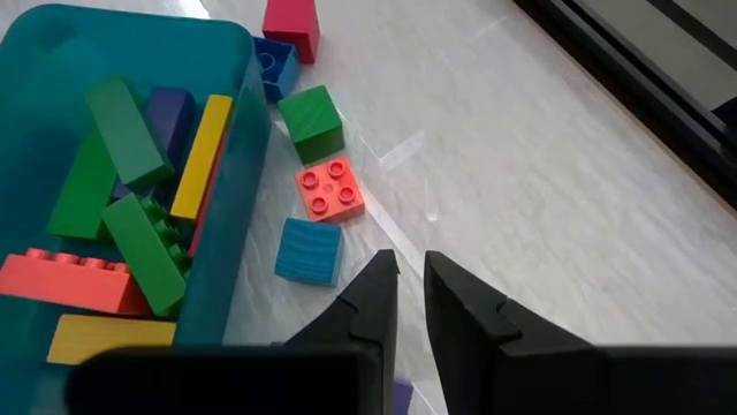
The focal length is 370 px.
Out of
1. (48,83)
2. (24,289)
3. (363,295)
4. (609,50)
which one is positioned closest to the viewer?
(363,295)

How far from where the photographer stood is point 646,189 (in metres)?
0.238

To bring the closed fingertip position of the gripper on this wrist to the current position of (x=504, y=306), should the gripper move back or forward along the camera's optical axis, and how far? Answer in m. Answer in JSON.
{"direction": "back", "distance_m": 0.038}

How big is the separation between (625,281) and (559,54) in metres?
0.162

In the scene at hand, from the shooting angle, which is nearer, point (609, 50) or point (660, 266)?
point (660, 266)

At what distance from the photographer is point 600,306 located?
8.54 inches

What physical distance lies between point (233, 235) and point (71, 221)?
96 millimetres

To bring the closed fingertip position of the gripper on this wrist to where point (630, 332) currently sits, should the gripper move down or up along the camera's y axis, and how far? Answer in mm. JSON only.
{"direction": "down", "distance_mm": 53}

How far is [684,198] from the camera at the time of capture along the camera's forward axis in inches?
9.32

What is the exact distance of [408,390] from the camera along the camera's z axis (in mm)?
191

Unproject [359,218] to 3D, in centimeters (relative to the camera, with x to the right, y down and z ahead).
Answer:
(-0.6, 0.6, 23.1)

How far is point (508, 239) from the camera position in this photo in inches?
8.99

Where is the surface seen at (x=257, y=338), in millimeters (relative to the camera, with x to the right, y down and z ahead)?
(-63, 73, 210)

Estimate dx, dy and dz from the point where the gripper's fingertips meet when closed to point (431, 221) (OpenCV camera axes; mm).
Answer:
(27, -10, 122)

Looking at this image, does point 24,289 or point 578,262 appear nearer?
point 24,289

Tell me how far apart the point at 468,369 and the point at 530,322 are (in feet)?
0.049

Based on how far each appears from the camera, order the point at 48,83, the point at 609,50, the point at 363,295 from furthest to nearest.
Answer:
1. the point at 609,50
2. the point at 48,83
3. the point at 363,295

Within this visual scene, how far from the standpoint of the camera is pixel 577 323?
0.702 feet

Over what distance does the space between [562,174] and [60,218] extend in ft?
0.988

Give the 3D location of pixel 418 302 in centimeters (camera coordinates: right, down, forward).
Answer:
(2.8, 5.4, 21.7)

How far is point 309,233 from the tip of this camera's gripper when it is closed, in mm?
95

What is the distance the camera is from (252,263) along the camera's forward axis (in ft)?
0.730

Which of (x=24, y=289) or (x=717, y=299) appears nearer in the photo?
(x=24, y=289)

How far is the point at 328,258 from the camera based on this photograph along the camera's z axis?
192 mm

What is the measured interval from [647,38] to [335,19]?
22.9 cm

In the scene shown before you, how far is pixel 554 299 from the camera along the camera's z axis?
218mm

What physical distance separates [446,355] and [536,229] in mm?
171
